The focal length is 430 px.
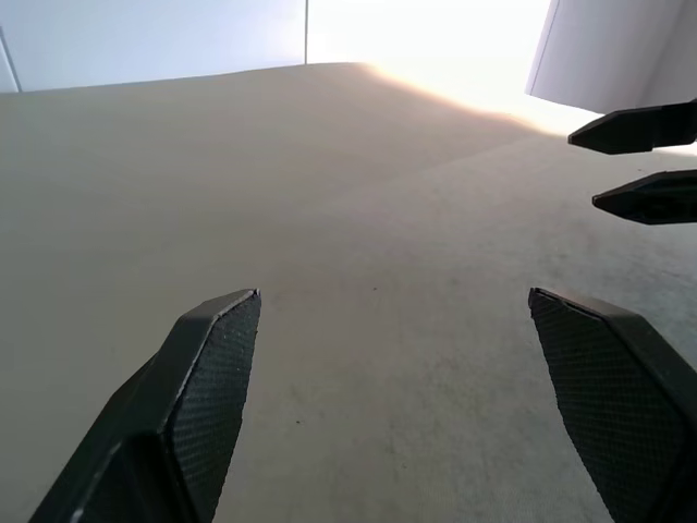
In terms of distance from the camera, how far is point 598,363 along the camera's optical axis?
0.076 meters

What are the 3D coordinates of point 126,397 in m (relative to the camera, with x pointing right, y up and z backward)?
(-0.033, -0.020, -0.064)

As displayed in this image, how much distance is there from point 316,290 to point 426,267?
6.6cm

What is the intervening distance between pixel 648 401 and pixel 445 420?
0.106 metres

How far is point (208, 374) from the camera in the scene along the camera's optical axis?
7.1cm

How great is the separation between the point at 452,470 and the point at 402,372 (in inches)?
1.73

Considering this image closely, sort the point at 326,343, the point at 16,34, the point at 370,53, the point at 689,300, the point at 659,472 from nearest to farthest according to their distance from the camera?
the point at 659,472, the point at 326,343, the point at 689,300, the point at 16,34, the point at 370,53

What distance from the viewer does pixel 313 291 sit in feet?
0.707

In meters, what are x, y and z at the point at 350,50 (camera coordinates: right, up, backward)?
(0.003, 0.381, -0.763)

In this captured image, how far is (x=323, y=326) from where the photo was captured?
197 mm

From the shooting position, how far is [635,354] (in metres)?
0.067

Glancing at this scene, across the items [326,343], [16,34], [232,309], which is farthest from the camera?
[16,34]

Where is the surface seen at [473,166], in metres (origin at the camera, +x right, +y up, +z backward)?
(0.113, 0.088, -0.388)

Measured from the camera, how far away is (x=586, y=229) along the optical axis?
304 millimetres

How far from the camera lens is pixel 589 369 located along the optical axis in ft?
0.256

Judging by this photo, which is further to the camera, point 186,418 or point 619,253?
point 619,253

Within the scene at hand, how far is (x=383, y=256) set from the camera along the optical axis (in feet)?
0.812

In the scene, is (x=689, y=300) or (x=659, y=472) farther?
(x=689, y=300)

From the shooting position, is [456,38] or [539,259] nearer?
[539,259]

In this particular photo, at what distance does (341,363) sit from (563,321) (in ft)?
0.353

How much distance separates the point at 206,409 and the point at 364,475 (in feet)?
0.294

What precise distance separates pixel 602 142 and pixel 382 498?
21.9 centimetres

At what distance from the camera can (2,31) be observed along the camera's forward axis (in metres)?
0.452
